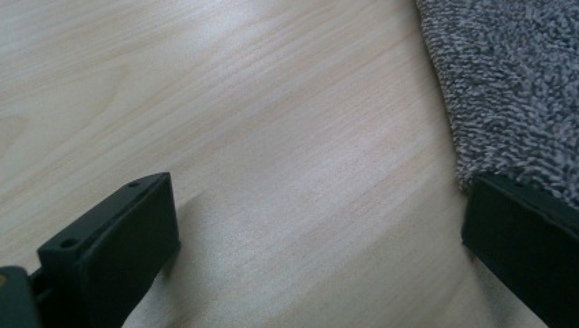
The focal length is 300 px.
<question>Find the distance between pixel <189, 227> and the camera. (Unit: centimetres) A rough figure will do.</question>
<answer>10 centimetres</answer>
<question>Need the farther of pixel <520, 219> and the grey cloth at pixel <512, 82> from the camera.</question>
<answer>the grey cloth at pixel <512, 82></answer>
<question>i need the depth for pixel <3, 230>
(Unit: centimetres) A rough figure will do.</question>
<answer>10 centimetres</answer>
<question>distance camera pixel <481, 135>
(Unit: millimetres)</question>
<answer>91 millimetres</answer>
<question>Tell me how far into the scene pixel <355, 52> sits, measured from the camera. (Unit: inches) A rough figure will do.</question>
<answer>5 inches</answer>
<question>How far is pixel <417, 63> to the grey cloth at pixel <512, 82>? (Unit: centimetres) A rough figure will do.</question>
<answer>5 centimetres</answer>
